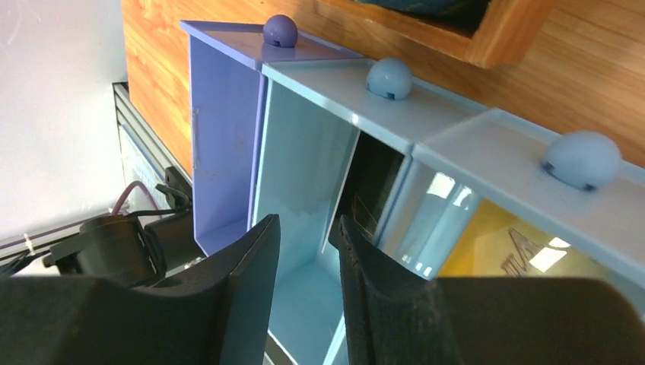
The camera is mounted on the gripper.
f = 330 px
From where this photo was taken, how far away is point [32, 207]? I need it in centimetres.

57 cm.

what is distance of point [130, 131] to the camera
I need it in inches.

22 in.

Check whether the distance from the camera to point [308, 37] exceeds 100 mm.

Yes.

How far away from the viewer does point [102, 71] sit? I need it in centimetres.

50 cm.

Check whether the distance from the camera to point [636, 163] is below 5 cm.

No.

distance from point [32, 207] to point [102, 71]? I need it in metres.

0.28 m.

